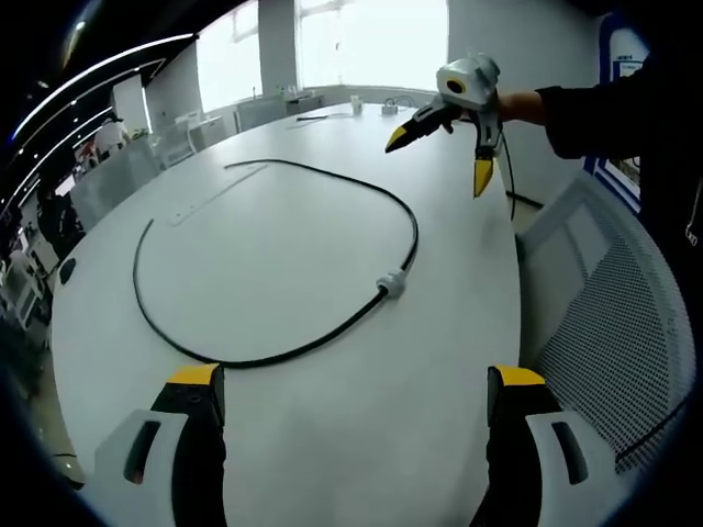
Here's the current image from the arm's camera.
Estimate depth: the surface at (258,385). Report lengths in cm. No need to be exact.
17cm
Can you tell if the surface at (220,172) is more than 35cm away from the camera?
Yes
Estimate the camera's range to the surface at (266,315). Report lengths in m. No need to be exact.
0.23m
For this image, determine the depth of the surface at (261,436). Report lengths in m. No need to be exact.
0.14m
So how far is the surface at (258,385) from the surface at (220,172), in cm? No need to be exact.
61cm
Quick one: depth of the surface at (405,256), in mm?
283mm
